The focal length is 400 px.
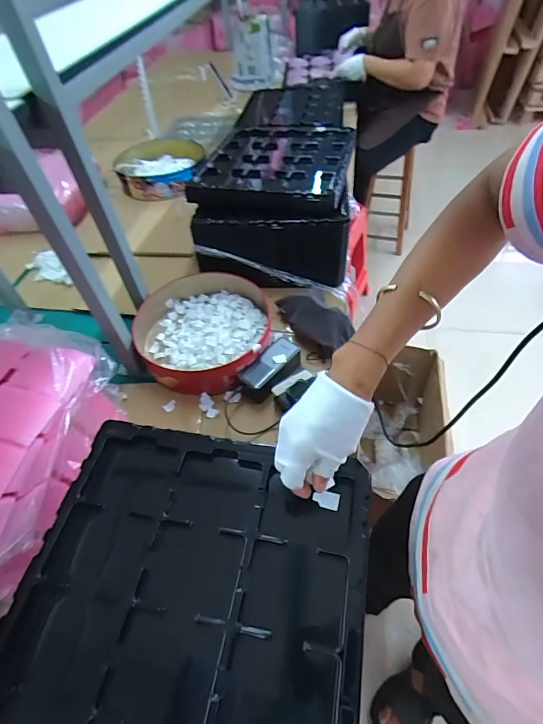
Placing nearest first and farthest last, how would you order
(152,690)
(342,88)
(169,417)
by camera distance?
(152,690) → (169,417) → (342,88)

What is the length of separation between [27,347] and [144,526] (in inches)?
14.53

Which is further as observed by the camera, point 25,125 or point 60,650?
point 25,125

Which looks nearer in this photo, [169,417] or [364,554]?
[364,554]

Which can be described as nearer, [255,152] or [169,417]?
[169,417]

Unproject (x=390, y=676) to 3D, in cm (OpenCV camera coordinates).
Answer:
(30.4, 80.2, 101.1)

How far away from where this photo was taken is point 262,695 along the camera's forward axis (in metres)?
0.339

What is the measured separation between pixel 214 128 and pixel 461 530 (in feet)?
5.254

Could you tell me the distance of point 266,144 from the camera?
1.004m

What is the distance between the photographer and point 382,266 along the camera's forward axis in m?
1.982

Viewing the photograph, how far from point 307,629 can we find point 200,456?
21.0cm

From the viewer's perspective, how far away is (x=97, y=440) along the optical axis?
494mm

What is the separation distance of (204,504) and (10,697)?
227mm

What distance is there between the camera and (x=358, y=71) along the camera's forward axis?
151.1 cm

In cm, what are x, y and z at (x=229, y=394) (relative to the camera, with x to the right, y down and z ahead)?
(-7.9, 6.2, 75.1)

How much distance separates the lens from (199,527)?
0.431 metres

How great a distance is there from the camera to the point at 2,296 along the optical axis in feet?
2.927

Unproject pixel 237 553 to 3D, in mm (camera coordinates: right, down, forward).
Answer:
(-35, 198, 411)

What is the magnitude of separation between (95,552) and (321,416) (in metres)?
0.280

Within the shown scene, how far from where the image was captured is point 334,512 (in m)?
0.435

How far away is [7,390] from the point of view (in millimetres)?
543

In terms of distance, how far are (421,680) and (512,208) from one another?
1101 mm

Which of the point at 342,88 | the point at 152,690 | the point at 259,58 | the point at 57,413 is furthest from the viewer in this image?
the point at 259,58
